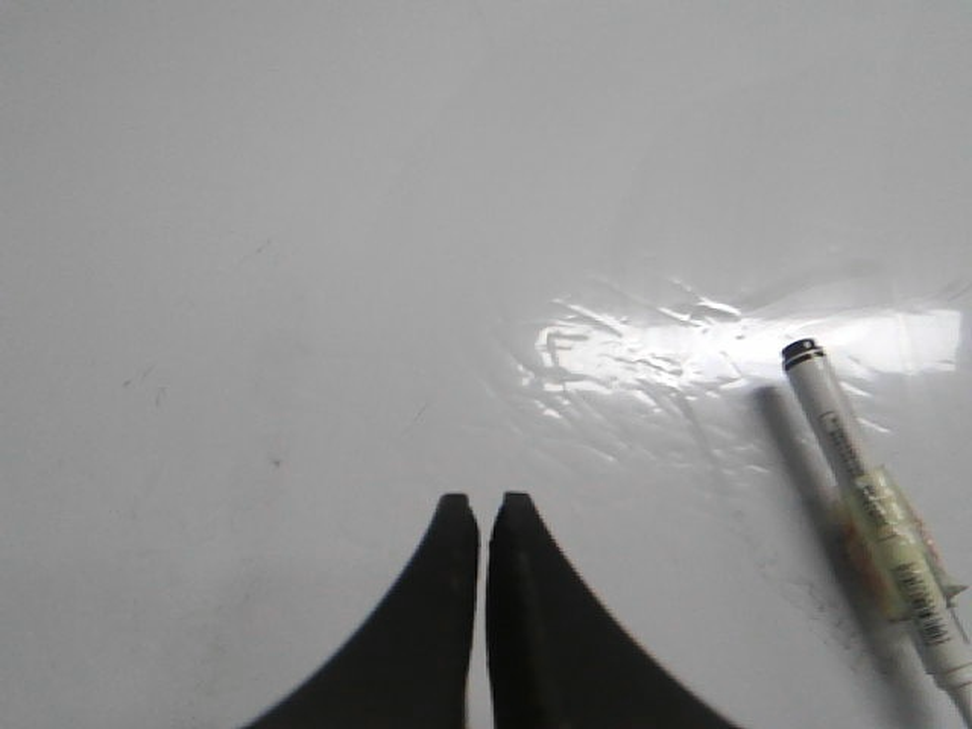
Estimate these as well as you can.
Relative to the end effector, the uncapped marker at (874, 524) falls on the right.
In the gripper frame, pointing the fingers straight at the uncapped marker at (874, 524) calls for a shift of 12.7 centimetres right and 7.1 centimetres down.
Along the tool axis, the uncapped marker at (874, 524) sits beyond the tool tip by 10.8 centimetres.
